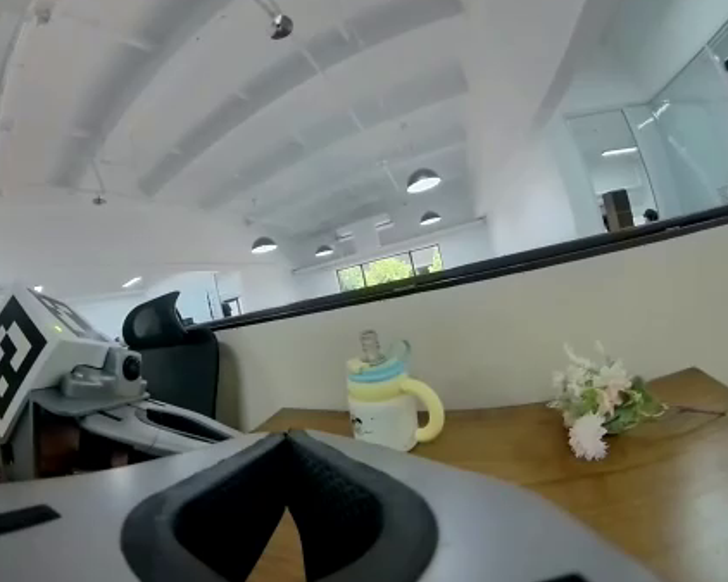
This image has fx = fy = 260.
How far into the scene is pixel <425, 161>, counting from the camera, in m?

4.822 m from the camera.

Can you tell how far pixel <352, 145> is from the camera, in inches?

The camera is 157.9 in from pixel <352, 145>.

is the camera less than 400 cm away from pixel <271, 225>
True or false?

false

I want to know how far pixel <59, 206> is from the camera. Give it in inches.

That's 82.0 in.

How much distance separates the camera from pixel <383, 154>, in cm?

Estimated at 441.8 cm.

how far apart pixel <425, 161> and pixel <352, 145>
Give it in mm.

1563 mm or so.

